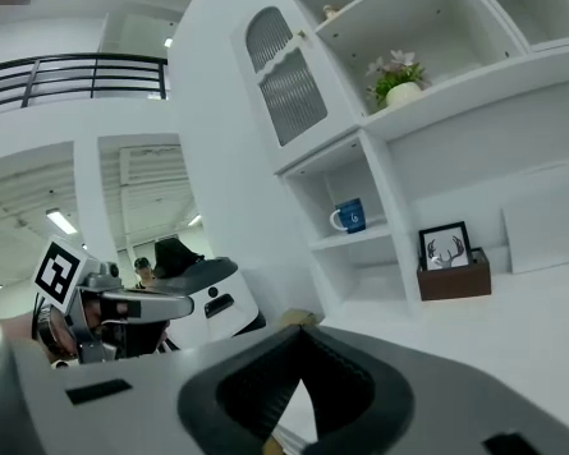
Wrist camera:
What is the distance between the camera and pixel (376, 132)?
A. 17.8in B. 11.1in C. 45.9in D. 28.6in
A.

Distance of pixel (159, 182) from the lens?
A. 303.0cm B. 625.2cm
A.

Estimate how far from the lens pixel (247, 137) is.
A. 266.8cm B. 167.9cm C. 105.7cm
C.

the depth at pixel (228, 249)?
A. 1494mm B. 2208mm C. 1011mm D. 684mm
A.

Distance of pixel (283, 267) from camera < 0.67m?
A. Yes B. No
B.

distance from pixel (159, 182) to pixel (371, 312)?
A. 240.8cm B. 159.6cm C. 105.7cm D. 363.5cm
D.

